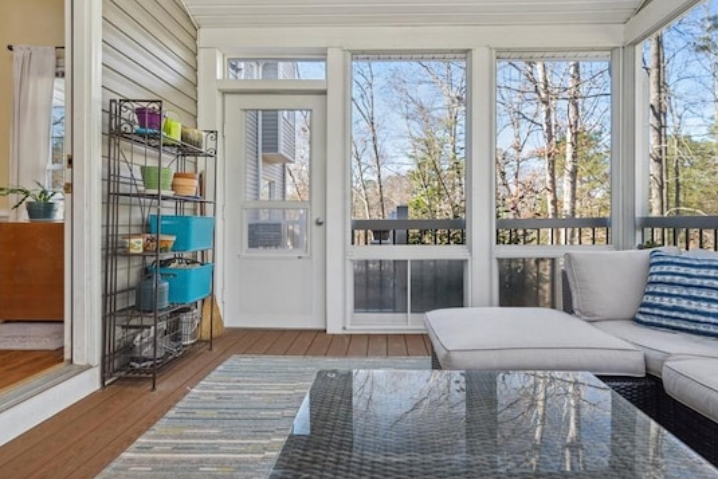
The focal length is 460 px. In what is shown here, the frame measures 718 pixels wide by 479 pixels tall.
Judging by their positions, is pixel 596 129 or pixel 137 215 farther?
pixel 596 129

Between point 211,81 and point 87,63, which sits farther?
point 211,81

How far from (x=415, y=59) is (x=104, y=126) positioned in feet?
7.79

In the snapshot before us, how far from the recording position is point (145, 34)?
9.89ft

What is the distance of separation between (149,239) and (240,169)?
1.35 metres

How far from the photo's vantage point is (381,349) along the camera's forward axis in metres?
3.26

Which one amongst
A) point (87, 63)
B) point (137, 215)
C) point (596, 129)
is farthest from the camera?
point (596, 129)

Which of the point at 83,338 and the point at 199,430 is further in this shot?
the point at 83,338

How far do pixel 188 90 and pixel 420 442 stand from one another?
3.38 m

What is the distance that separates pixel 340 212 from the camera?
3.70 metres

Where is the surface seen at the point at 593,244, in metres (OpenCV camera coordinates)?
(1.93, 0.04, 3.68)

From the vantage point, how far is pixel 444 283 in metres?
3.81

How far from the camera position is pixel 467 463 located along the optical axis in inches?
38.5

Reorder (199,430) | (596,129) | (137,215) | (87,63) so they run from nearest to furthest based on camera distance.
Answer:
(199,430) → (87,63) → (137,215) → (596,129)

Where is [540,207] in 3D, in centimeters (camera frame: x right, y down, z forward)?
(149, -27, 370)

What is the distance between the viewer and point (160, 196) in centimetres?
262

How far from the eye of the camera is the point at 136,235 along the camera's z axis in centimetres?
279

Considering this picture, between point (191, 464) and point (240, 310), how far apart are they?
7.63 feet

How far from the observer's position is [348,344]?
3.43 meters

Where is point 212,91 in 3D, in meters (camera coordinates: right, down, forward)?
(-1.20, -1.21, 3.79)

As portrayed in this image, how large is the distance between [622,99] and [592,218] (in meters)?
0.96

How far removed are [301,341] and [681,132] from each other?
3037 mm

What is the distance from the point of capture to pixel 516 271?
12.2ft
